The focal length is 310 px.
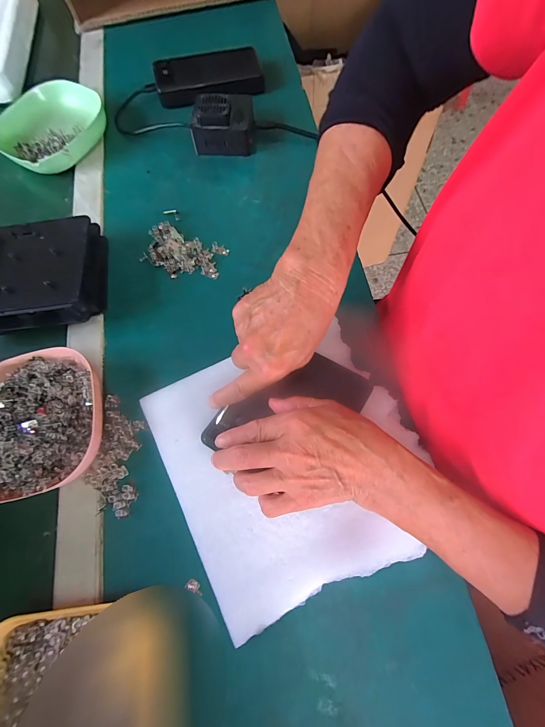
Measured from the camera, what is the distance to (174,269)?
379 mm

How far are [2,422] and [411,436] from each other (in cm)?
37.4

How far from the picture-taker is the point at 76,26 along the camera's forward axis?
1.885 feet

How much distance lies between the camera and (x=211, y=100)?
0.430 metres

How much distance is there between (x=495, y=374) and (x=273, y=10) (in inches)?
29.61

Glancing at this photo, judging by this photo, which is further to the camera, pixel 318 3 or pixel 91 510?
pixel 318 3

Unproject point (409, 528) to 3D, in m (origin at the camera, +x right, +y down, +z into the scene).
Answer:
(0.103, 0.125, 0.216)

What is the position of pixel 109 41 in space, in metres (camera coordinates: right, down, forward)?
(-0.270, -0.529, 0.588)

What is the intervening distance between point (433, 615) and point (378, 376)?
0.684 feet

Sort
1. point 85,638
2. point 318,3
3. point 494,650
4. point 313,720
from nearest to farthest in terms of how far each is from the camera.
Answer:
point 313,720, point 85,638, point 494,650, point 318,3

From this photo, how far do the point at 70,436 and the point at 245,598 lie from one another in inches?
8.19

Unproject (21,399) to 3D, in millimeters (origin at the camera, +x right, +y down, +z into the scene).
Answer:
(-234, 37, 293)

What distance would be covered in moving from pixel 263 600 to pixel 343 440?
0.472ft

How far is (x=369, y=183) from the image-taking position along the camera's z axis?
25.5 cm

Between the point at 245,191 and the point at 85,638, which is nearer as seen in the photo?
the point at 85,638

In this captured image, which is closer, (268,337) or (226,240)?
(268,337)

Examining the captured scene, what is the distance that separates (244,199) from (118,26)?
0.448 meters

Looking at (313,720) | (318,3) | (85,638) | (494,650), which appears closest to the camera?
(313,720)

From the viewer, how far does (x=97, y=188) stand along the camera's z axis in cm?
44.0

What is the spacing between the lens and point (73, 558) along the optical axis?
25.3 centimetres

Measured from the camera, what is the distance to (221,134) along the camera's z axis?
1.434 ft

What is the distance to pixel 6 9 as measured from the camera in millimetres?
597

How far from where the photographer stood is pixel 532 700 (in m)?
0.308
